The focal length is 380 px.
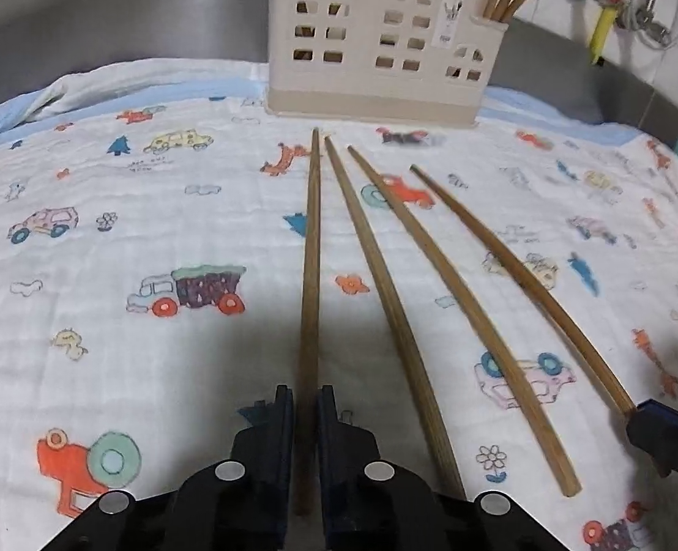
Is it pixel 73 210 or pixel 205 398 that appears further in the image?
pixel 73 210

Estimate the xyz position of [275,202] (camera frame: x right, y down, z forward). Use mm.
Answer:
(-35, -41, 205)

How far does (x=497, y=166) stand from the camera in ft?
0.903

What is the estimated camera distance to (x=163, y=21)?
273 millimetres

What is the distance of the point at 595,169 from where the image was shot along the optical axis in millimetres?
329

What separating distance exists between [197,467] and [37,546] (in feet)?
0.240

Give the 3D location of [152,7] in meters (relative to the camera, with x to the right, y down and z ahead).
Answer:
(-0.167, -0.261, 0.258)

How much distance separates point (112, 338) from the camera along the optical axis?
5.33 inches

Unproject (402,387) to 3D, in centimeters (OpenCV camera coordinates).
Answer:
(2.5, 4.3, 14.2)

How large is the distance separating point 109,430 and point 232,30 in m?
0.355

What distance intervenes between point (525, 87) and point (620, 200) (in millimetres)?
214

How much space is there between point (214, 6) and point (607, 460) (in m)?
0.443

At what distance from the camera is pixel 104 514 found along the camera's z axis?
2.14 inches

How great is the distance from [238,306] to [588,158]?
40.9cm

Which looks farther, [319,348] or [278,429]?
[319,348]

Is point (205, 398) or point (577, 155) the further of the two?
point (577, 155)

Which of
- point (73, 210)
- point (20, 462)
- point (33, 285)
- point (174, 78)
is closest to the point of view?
point (20, 462)

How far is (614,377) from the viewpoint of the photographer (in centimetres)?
15.3

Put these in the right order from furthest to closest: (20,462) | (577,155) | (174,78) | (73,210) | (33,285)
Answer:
(577,155) → (174,78) → (73,210) → (33,285) → (20,462)

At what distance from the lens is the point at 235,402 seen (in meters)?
0.128

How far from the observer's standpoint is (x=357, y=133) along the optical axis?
0.274 metres

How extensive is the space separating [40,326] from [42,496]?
80 mm

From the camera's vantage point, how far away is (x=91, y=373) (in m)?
0.123
